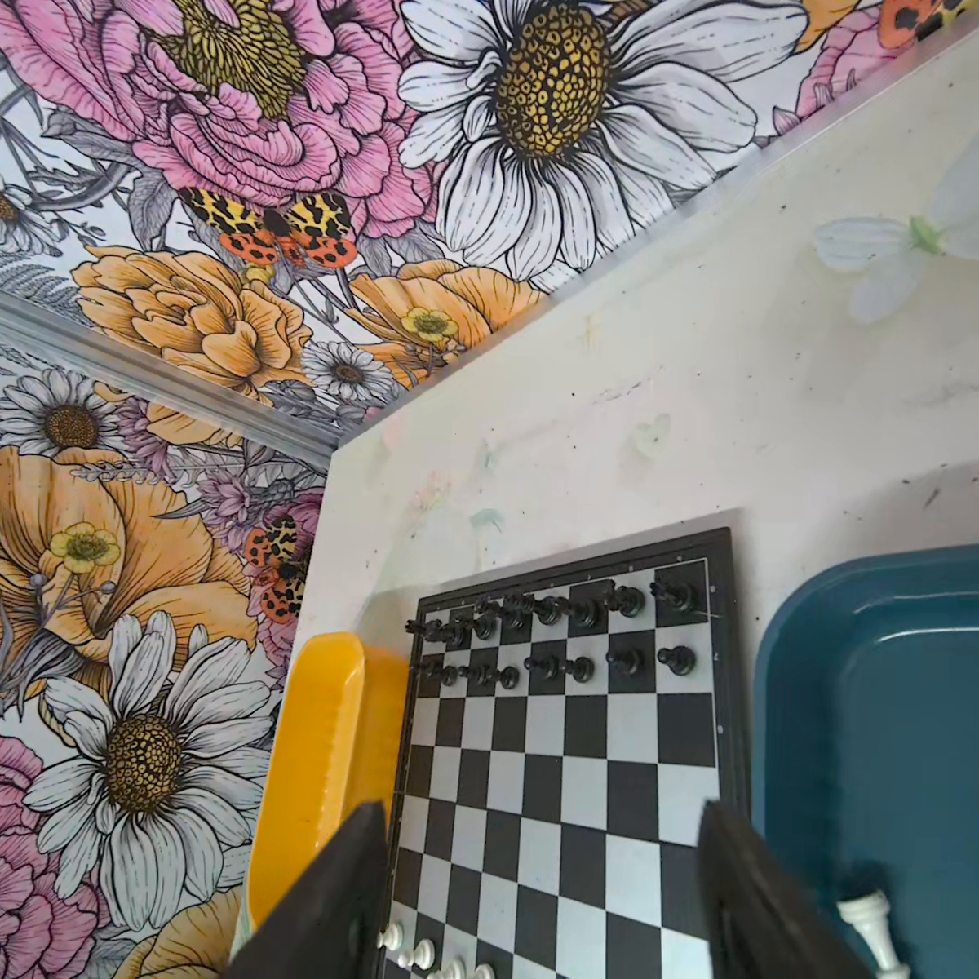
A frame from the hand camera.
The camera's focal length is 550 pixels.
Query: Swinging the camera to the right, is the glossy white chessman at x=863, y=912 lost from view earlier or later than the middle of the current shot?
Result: Later
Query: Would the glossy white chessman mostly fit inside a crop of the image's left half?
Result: No
